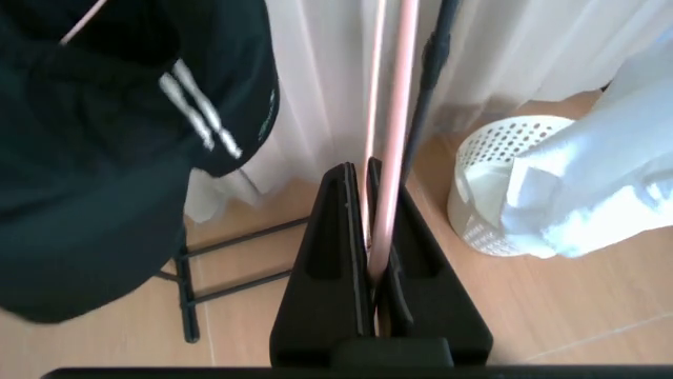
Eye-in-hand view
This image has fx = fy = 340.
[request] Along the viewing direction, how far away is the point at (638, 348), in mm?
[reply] 1029 mm
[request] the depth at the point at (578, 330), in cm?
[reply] 106.3 cm
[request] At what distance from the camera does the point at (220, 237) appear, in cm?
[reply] 126.9 cm
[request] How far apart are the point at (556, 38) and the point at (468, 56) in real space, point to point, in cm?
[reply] 25.6 cm
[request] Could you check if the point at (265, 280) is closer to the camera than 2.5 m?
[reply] Yes
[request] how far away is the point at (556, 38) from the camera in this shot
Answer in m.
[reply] 0.961 m
